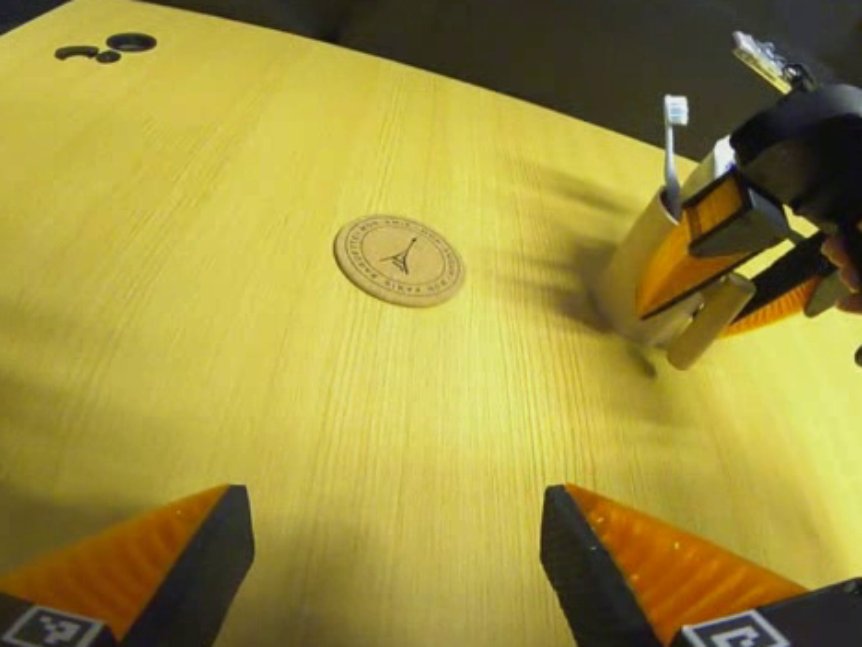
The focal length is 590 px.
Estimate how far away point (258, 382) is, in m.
0.28
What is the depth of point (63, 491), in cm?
19.4
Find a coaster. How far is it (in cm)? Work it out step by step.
Pixel: (398, 260)
Edge pixels: (337, 236), (463, 286)
Size in pixels = √((463 − 337)² + (286 − 236)²) = 136 px
Physical size ≈ 9.1 cm
Depth = focal length × physical size ÷ size in pixels = 590 × 9.1 ÷ 136 = 39.5 cm
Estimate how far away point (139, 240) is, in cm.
32.4
